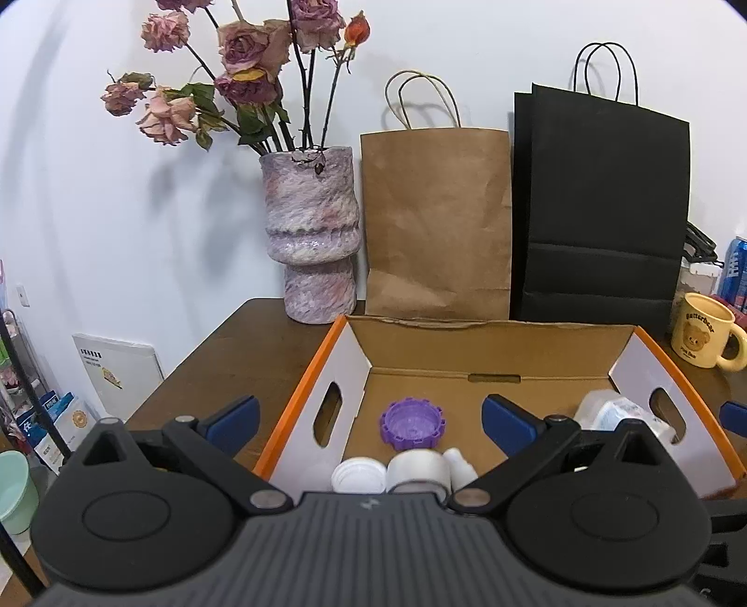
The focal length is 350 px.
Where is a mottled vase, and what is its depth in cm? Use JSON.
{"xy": [312, 228], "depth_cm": 42.1}
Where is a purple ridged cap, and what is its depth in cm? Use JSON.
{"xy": [411, 422], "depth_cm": 28.2}
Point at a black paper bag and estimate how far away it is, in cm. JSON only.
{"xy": [600, 169], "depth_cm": 33.8}
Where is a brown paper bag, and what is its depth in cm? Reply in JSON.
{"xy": [437, 188], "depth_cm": 43.7}
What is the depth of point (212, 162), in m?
0.534
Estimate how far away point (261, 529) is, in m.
0.049
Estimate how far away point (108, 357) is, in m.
0.808
